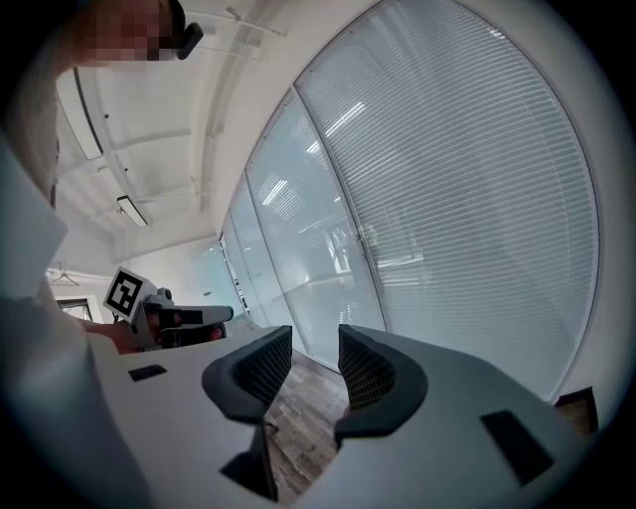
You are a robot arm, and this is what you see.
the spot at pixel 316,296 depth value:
118.9 cm.
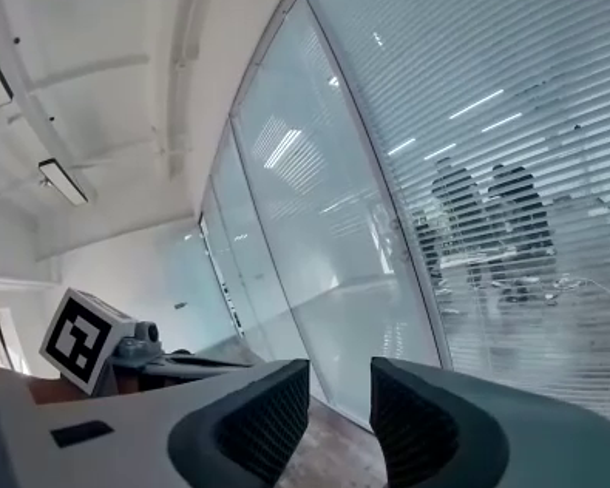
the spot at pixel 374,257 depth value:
83.5 cm.
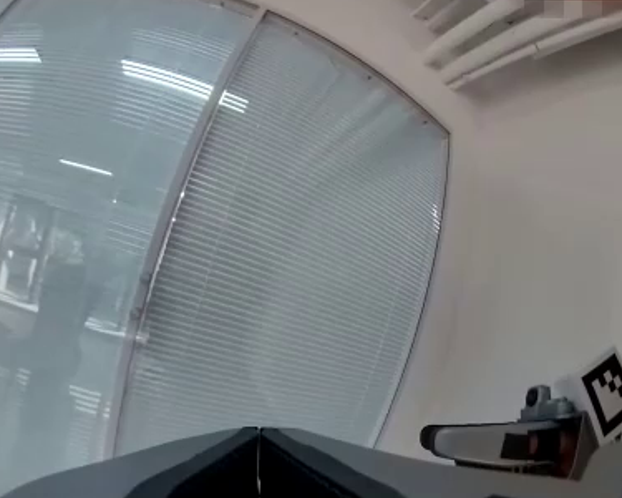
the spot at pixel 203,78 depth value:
76.6 cm.
